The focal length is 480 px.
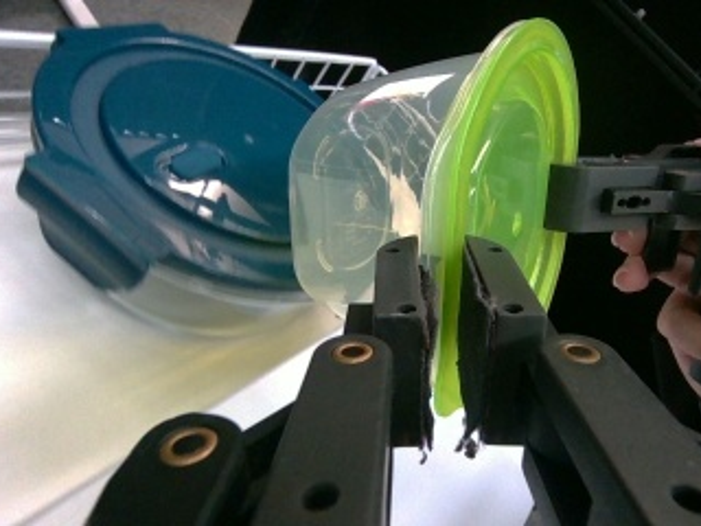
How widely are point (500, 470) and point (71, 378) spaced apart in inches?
18.65

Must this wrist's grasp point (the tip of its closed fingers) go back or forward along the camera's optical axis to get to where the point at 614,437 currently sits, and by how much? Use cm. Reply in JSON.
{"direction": "back", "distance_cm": 6.1}

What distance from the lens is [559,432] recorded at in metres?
0.061

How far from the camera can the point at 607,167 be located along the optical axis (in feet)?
0.518

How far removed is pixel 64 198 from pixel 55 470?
90 millimetres

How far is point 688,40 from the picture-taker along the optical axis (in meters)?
0.878

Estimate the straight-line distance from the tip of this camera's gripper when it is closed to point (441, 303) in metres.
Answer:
0.010

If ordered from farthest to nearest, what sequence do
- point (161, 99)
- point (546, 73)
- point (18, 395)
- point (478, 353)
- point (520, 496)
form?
point (520, 496), point (161, 99), point (18, 395), point (546, 73), point (478, 353)

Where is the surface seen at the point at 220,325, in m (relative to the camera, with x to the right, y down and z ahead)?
(-0.061, 0.030, 0.233)

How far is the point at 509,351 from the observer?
7.5 cm

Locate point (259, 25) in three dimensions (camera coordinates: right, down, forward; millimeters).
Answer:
(-251, -669, 1361)

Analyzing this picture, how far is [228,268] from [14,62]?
1588 mm

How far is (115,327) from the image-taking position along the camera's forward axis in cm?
20.6

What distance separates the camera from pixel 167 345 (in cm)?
21.3

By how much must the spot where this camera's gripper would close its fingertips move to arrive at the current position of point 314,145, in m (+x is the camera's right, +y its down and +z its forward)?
(-0.032, -0.048, 0.056)

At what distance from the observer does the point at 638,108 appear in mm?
949

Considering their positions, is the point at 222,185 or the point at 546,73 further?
the point at 222,185

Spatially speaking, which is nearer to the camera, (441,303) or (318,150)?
(441,303)

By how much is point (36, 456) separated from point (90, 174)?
0.095 metres

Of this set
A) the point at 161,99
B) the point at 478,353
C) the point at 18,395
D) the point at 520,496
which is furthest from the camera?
the point at 520,496

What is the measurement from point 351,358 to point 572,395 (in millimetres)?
31

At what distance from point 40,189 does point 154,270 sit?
0.041m

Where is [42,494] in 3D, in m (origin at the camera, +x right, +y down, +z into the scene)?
(-0.098, 0.074, 0.162)

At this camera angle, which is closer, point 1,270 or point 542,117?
point 542,117

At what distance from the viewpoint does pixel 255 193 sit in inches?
7.60

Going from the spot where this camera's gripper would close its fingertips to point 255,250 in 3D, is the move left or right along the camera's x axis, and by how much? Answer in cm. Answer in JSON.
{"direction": "left", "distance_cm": 5.4}

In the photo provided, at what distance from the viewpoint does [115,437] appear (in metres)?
0.181
